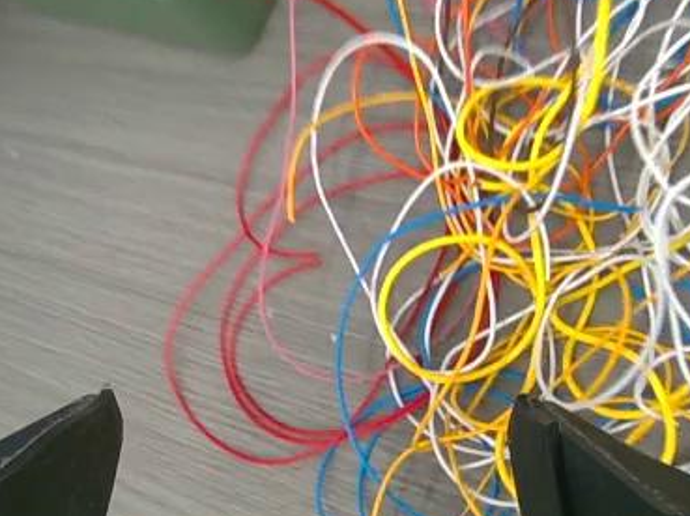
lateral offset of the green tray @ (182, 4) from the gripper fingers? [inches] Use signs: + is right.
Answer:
-2.5
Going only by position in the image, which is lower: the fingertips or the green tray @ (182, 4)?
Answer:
the fingertips
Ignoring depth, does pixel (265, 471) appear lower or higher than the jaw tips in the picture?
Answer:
lower
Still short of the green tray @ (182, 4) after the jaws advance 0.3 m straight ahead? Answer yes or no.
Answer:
no
